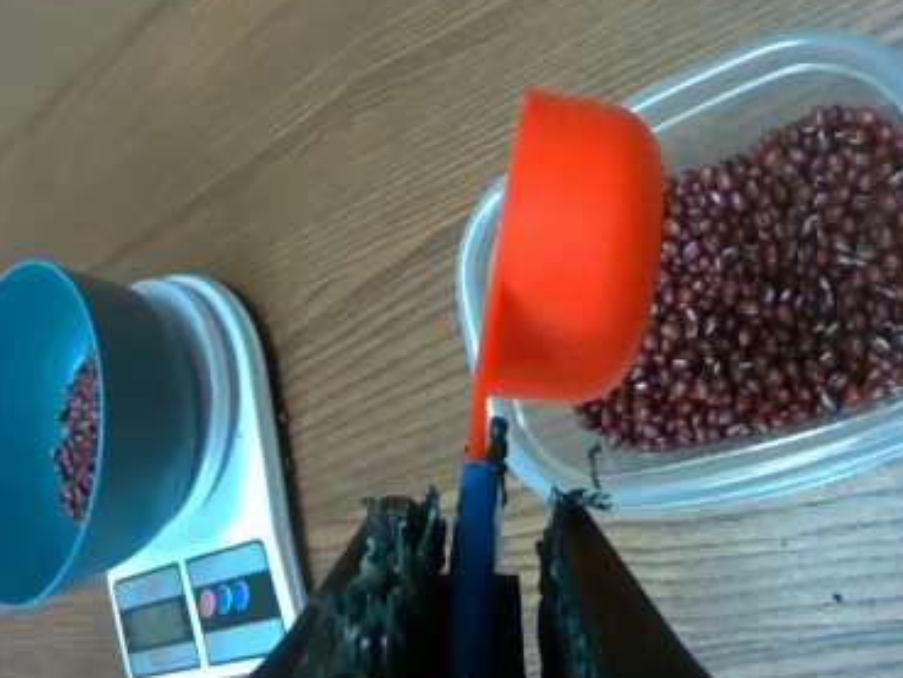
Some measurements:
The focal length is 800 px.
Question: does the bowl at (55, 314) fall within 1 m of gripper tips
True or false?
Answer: true

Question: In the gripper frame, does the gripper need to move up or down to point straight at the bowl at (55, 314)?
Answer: down

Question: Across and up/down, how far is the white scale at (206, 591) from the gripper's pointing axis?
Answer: 15.6 cm left and 26.8 cm down

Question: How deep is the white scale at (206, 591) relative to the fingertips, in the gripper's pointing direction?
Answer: 23.3 cm

